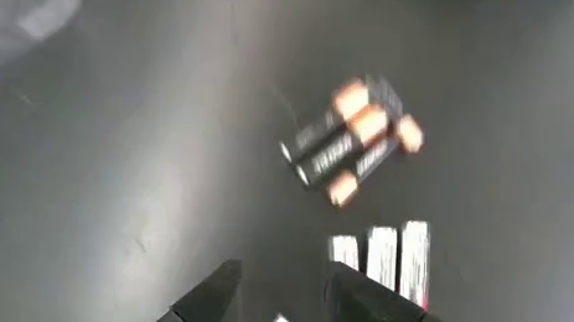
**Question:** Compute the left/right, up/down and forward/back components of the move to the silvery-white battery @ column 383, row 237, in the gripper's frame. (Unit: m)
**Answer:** Shift 0.057 meters to the right, 0.023 meters down and 0.083 meters forward.

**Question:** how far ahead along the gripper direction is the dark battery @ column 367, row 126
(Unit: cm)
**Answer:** 9.8 centimeters more.

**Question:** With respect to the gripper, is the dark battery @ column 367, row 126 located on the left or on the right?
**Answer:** Right for the dark battery @ column 367, row 126.

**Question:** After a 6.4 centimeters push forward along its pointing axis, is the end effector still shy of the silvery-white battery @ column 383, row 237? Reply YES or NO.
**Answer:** YES

